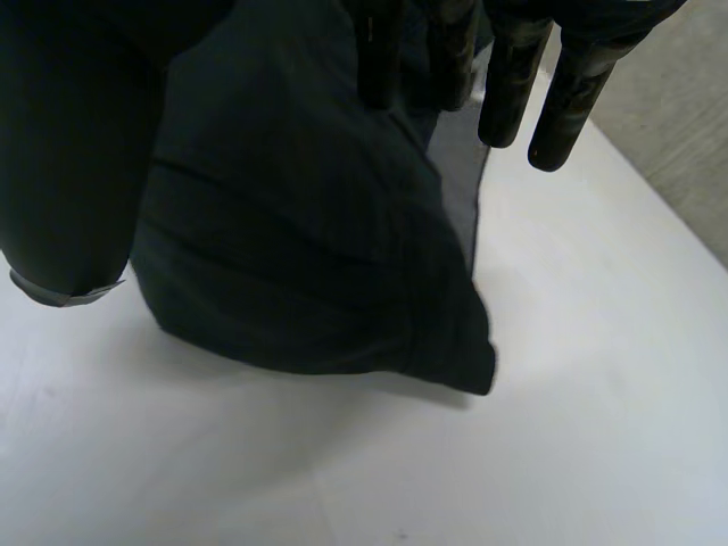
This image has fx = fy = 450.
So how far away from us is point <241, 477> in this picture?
roughly 5 inches

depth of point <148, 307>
roughly 6 inches

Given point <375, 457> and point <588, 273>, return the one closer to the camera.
point <375, 457>

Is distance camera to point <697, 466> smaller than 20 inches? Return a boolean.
true

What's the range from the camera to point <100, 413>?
roughly 5 inches

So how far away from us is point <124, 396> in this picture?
roughly 5 inches

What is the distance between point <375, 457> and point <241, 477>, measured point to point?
roughly 2 inches

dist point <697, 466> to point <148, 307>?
roughly 11 inches

